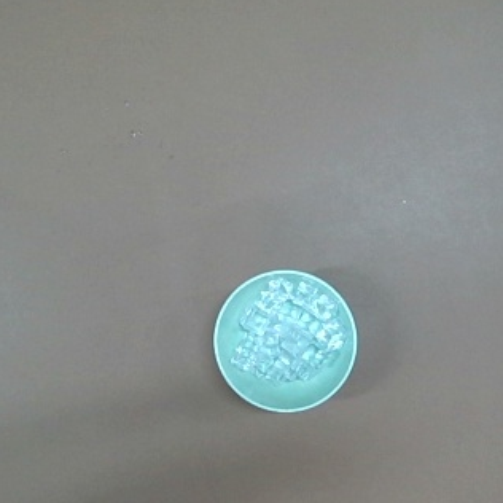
Before I do anything, I need to know how wide the pale green bowl near (301, 393) is.
(1) 6.5 centimetres
(2) 9.4 centimetres
(3) 4.5 centimetres
(4) 13.5 centimetres
4
please estimate depth for the pale green bowl near (301, 393)
(1) 59.7 centimetres
(2) 119.8 centimetres
1
